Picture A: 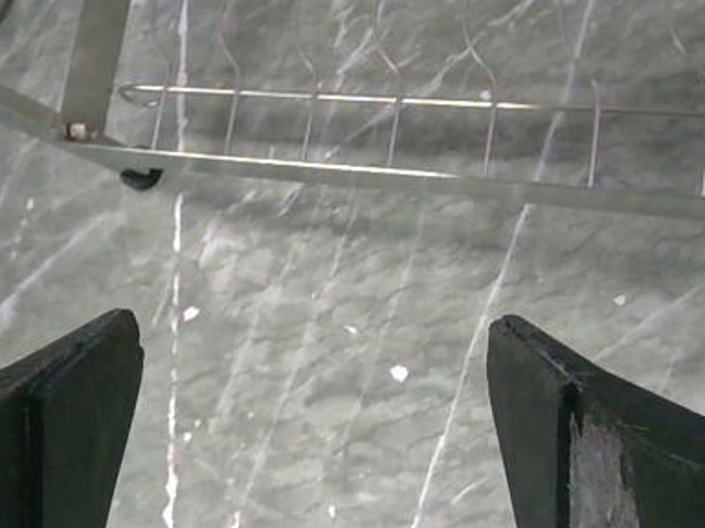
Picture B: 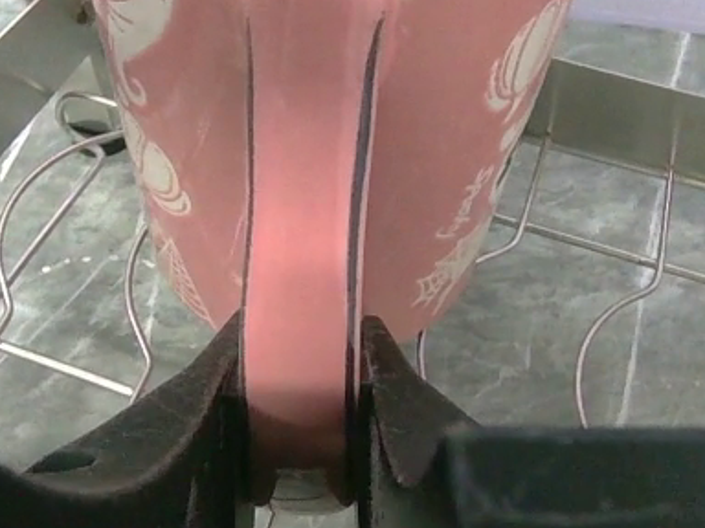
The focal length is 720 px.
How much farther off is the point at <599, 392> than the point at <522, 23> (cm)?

11.7cm.

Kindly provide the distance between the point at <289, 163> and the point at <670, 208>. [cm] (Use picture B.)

21.6cm.

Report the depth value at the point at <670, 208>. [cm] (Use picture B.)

27.2cm.

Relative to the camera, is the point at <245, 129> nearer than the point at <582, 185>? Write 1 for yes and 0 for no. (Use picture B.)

1

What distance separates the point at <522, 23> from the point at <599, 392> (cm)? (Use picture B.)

14.8cm.

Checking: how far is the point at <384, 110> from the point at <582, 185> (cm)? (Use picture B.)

18.4cm.

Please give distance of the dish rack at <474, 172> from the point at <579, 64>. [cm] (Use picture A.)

6.5cm.

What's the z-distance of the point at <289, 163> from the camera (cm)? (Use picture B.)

9.8cm.

